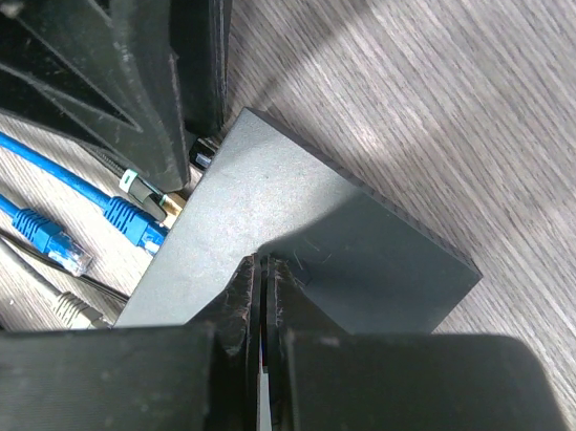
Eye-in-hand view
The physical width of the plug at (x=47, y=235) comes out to 15 millimeters.
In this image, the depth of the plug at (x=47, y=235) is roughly 200 millimeters.
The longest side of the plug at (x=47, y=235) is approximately 45 millimeters.
